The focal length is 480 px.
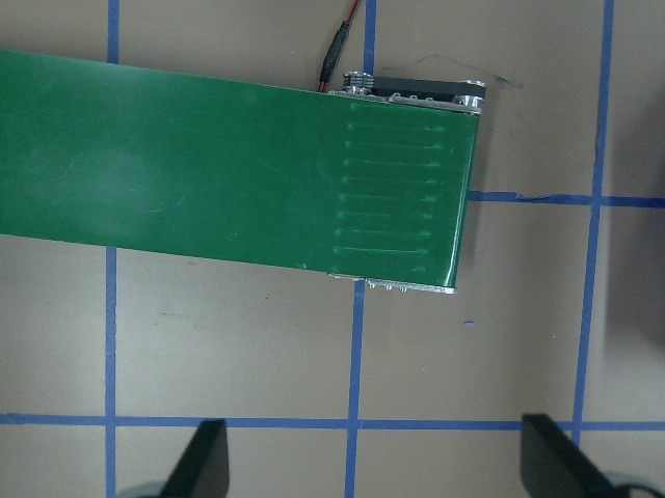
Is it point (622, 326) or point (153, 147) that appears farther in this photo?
point (622, 326)

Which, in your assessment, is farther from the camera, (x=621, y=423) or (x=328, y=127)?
(x=621, y=423)

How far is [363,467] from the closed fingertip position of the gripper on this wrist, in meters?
0.388

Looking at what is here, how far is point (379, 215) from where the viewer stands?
1.356 feet

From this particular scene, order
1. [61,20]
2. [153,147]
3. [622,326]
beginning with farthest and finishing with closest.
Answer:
1. [622,326]
2. [61,20]
3. [153,147]

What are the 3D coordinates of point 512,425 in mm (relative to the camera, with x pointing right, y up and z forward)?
(186, -193, 512)

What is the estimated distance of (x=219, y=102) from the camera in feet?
1.310

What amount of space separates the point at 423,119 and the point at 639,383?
37.6 centimetres

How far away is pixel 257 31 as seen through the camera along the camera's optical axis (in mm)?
462

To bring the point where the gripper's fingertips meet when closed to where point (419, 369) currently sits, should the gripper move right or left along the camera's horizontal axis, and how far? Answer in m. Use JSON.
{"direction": "right", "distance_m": 0.073}

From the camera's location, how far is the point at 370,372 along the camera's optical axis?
0.497 meters

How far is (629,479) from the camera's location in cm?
52.5

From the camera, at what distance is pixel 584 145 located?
490 mm

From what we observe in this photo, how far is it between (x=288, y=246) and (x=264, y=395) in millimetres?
177

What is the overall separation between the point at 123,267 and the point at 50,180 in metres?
0.111

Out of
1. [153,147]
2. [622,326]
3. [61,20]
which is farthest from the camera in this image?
[622,326]

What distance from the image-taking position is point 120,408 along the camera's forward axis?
48.6cm

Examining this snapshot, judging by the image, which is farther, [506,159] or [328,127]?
[506,159]

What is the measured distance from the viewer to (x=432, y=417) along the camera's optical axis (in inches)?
19.90

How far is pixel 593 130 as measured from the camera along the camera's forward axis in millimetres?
489

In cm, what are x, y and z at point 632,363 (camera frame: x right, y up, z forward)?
(31.5, -12.7, 51.4)

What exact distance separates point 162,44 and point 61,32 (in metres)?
0.095

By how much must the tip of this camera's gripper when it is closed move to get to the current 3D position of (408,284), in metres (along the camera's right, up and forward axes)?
(0.051, 0.026, 0.263)

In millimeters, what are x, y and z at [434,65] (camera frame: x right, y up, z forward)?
(95, 178, 475)

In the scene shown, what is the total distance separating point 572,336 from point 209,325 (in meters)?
0.378

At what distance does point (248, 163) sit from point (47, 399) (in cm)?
32.3

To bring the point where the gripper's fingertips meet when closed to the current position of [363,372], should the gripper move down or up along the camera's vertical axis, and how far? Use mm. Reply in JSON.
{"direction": "down", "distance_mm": 72}
